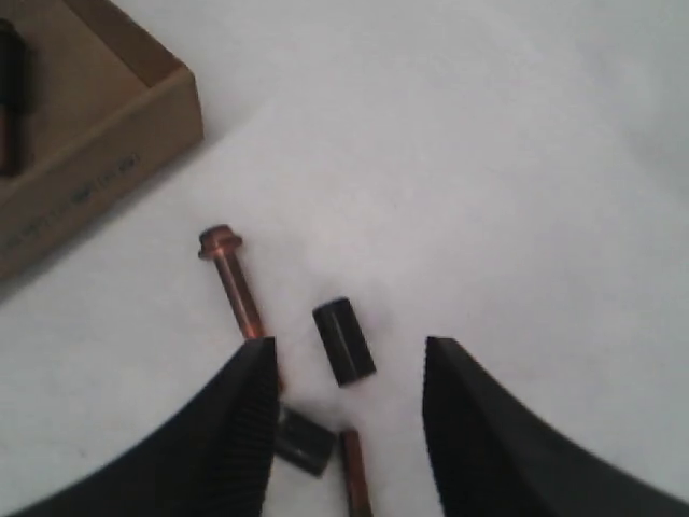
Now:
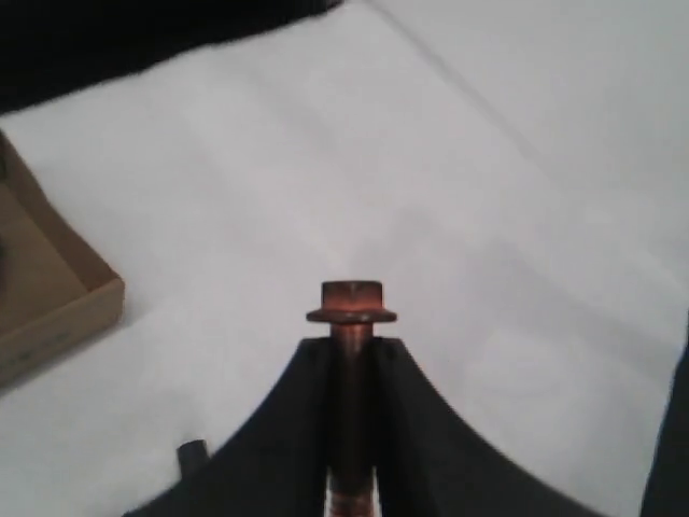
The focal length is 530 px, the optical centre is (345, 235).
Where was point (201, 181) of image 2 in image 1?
out of view
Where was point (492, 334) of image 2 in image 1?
[674, 176]
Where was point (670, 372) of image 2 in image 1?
out of view
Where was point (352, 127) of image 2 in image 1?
out of view
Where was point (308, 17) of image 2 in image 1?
out of view
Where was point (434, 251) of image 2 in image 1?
[589, 60]
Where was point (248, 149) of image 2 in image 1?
out of view
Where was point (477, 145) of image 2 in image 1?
out of view
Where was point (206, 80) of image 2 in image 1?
out of view
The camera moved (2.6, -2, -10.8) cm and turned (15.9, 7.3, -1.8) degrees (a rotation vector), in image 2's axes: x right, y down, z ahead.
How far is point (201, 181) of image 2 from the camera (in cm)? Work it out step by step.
Same point in image 1: out of view, so can't triangulate
Depth by eye ~ 41.7 cm
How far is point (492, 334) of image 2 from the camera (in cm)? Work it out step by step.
Same point in image 1: (674, 176)
Lens distortion: small
Without the rotation = (674, 176) rotated by (-15.9, -7.3, 1.8) degrees = (589, 332)
Disparity in x = 589 - 492 = 97 px
Pixels from centre = 589 - 345 = 244 px
Depth = (focal length * move right - pixels from centre * move ahead) / disparity = (530 * 2.6 - 244 * (-10.8)) / 97 = (1378 - (-2635.2)) / 97 = 4013.2 / 97 = 41.4 cm
